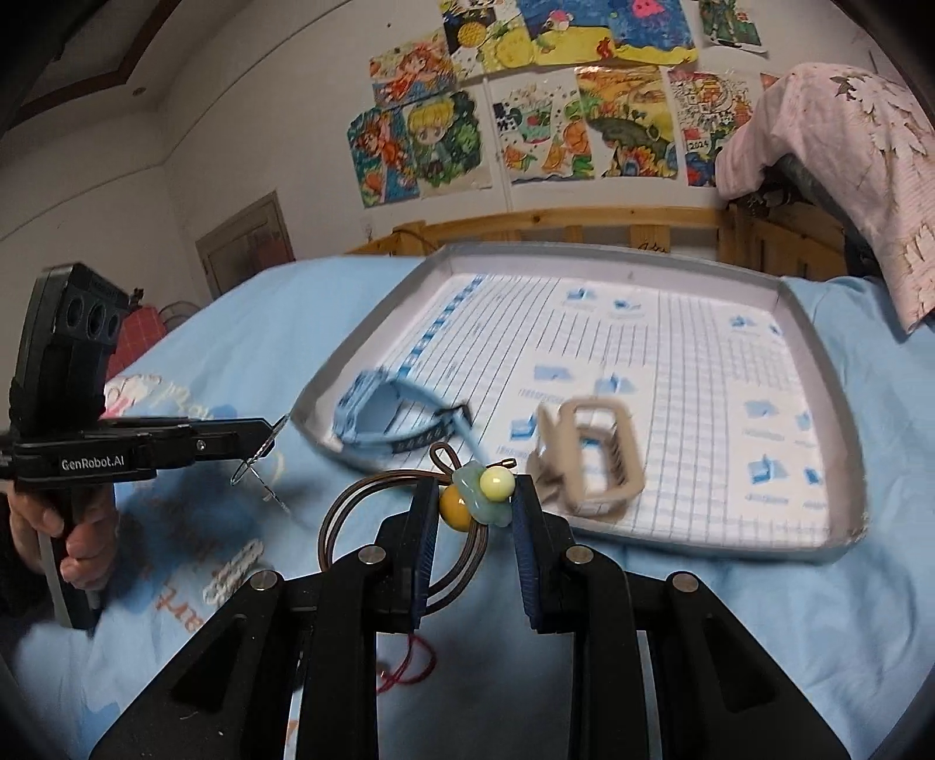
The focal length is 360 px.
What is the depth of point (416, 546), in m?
0.08
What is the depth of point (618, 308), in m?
0.28
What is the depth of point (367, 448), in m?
0.20
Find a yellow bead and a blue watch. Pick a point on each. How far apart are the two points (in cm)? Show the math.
Yellow bead: at (498, 484), depth: about 10.9 cm
Blue watch: at (365, 413), depth: about 20.8 cm
Gap across the image: about 7.3 cm
Depth gap = 20.8 - 10.9 = 9.9 cm
Straight-line distance = sqrt(gap across the image^2 + depth gap^2) = sqrt(7.3^2 + 9.9^2) = 12.3 cm
